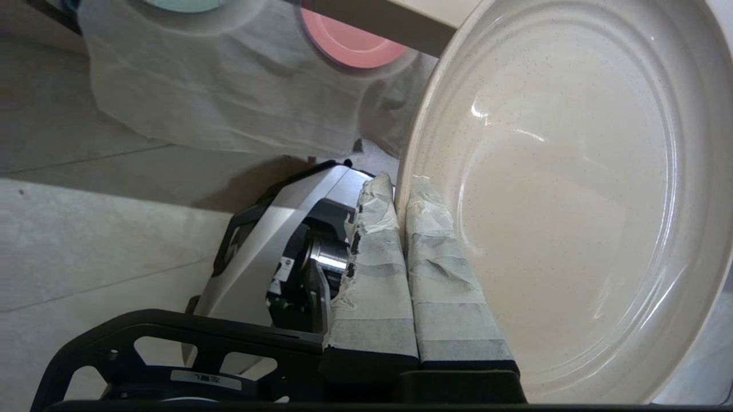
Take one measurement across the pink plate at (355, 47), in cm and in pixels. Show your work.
True span ~ 13.7 cm
Endpoints: (306, 30), (391, 61)
Apparent span = sqrt((391 - 306)**2 + (61 - 30)**2) = 90 px
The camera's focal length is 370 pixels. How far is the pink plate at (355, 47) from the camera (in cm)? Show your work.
Depth = focal length * true span / apparent span = 370 * 13.7 / 90 = 56.3 cm
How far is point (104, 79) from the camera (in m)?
0.525
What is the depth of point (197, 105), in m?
0.585
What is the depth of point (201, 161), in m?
0.955
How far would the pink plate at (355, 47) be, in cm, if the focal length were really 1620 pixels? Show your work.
Depth = focal length * true span / apparent span = 1620 * 13.7 / 90 = 246.6 cm
